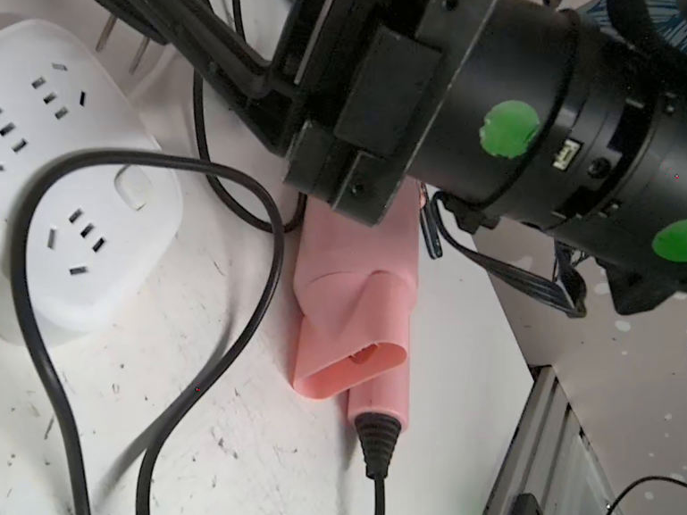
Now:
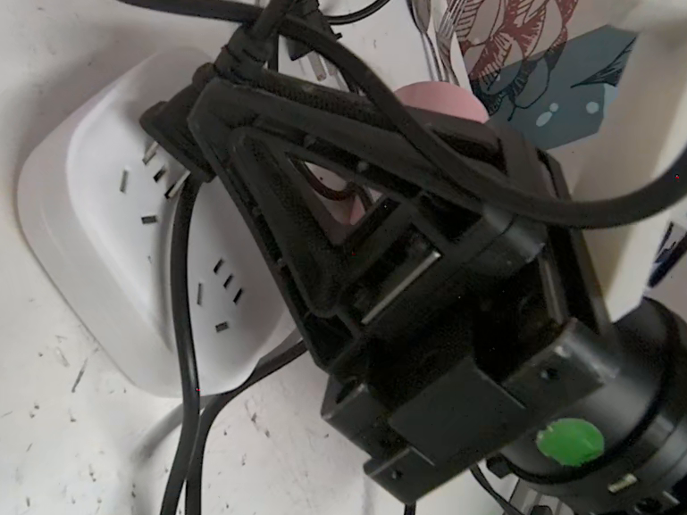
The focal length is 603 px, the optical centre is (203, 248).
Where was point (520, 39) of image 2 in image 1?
hidden
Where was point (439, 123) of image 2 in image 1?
moved
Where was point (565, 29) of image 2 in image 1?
hidden
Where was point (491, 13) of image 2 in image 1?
hidden
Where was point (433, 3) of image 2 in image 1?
hidden
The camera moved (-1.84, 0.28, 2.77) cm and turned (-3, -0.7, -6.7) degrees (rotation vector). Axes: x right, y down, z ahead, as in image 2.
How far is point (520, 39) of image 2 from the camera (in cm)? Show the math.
Same point in image 1: hidden, so can't triangulate
Depth by eye: about 58.6 cm
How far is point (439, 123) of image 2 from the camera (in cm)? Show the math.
Same point in image 1: it moved, so can't triangulate
Depth by eye: about 16.6 cm
